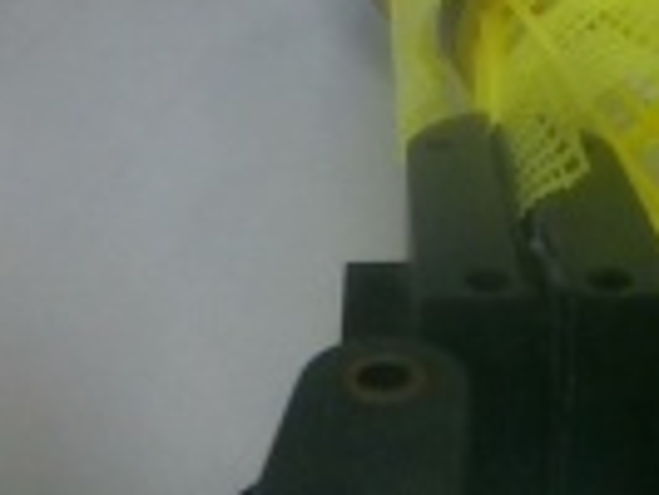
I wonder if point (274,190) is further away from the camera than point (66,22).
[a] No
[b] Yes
a
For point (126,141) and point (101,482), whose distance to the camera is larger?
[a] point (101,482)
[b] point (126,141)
b
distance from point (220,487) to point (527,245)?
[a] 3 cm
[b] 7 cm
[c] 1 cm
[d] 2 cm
b
